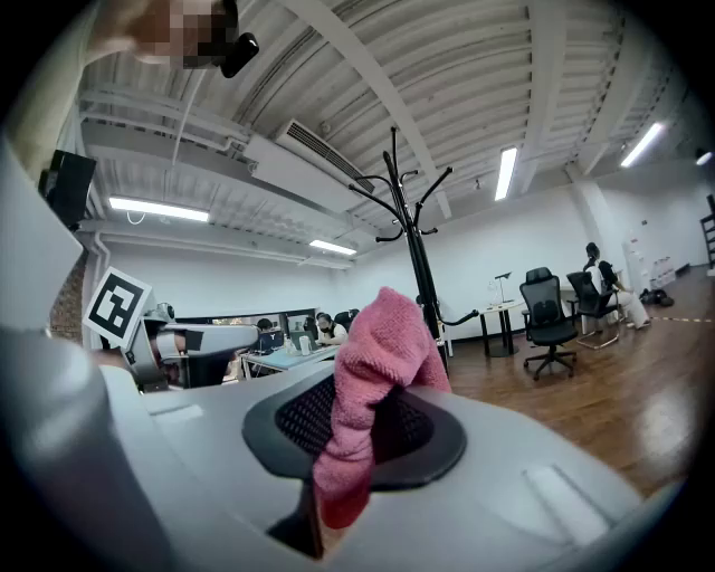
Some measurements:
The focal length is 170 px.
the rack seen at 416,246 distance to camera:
51 centimeters.
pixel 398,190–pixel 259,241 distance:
332 centimeters.
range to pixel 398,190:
55 centimeters.
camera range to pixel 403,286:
379 centimeters.
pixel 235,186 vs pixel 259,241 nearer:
Pixel 235,186.
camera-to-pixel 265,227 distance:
293 centimeters.
